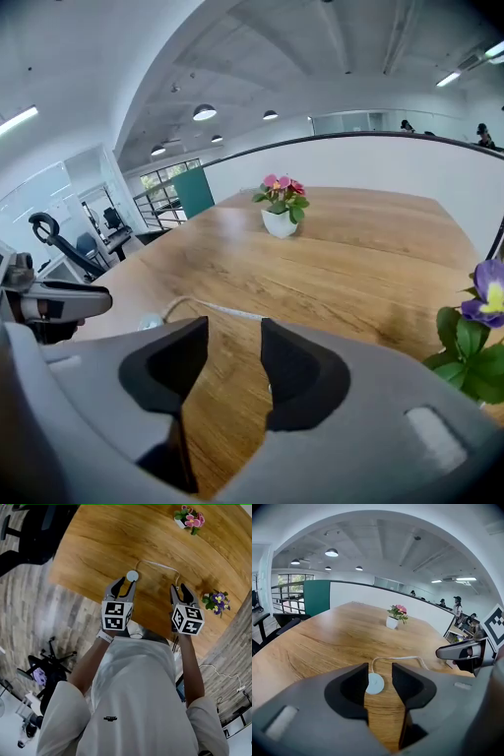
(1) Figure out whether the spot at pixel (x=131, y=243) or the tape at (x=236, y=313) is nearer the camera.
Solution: tape at (x=236, y=313)
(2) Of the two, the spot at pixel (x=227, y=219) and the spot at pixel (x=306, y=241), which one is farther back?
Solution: spot at pixel (x=227, y=219)
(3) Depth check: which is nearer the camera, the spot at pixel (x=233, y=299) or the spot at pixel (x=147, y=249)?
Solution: spot at pixel (x=233, y=299)
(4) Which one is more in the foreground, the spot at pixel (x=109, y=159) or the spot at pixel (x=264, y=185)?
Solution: spot at pixel (x=264, y=185)
